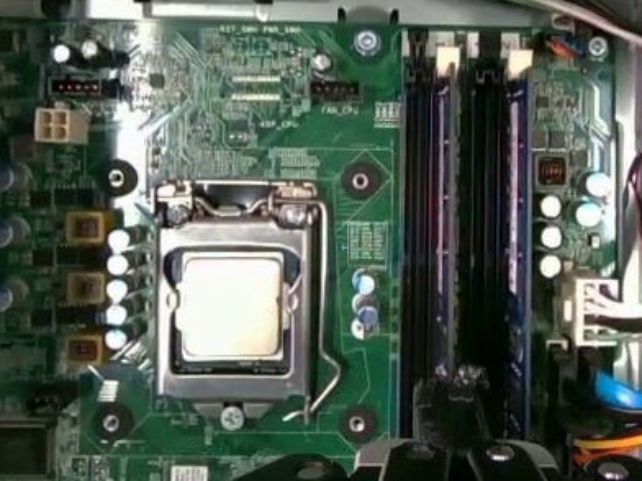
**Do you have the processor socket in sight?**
yes

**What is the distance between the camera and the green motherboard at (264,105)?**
20.2 cm or so.

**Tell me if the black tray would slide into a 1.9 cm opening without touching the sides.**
I don't see the black tray anywhere in the frame.

